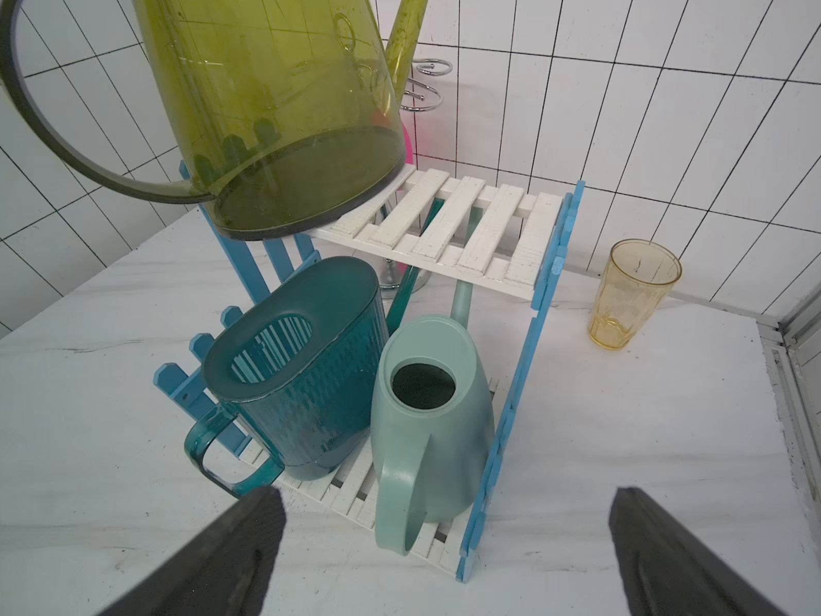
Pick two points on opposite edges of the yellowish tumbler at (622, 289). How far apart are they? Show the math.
Real size ≈ 8.1 cm
Opposite edges: (601, 274), (654, 312)
Apparent size = √((654 - 601)² + (312 - 274)²) = 65 px
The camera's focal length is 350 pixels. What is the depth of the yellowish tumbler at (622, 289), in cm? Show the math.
Distance = focal length · real size / apparent size = 350 · 8.1 / 65 = 43.6 cm
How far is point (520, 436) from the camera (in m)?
0.435
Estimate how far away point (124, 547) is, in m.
0.360
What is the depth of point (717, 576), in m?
0.063
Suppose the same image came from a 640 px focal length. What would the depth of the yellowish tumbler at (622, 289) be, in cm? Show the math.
Distance = focal length · real size / apparent size = 640 · 8.1 / 65 = 79.8 cm
